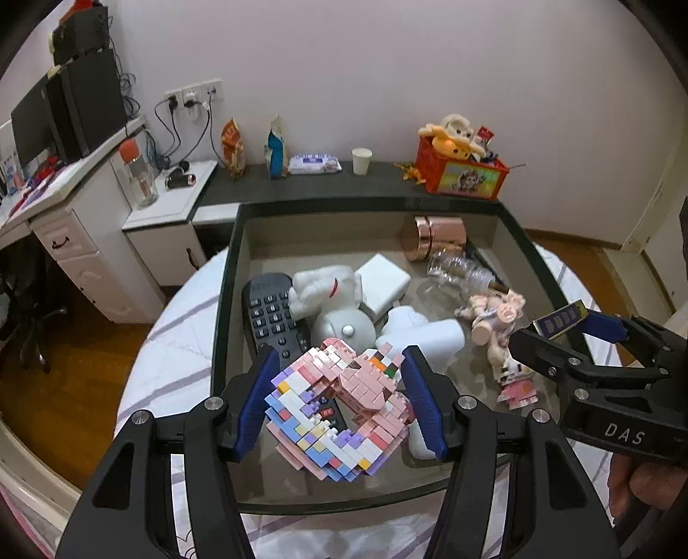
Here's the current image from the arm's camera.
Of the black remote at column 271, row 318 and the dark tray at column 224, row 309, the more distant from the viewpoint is the black remote.
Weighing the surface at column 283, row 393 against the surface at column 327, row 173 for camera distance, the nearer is the surface at column 283, row 393.
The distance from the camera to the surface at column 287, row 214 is 23.6 cm.
